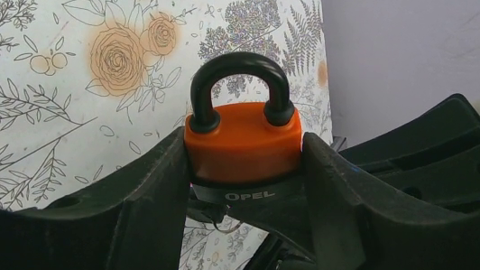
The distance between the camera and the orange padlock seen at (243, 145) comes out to twelve centimetres.
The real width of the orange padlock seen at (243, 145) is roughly four centimetres.
